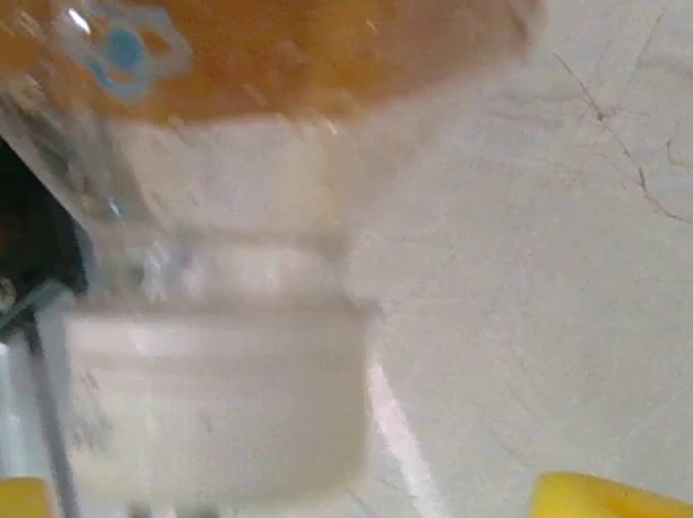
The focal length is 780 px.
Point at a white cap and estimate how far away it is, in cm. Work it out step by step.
Position in the image: (218, 400)
Edge pixels: (211, 313), (222, 509)
Size in the image = sqrt((222 - 211)^2 + (509 - 313)^2) = 196 px
Real size ≈ 1.7 cm
Distance from the camera = focal length * real size / size in the image = 780 * 1.7 / 196 = 6.8 cm
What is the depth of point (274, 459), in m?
0.07
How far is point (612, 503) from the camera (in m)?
0.08
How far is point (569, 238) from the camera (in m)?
0.20
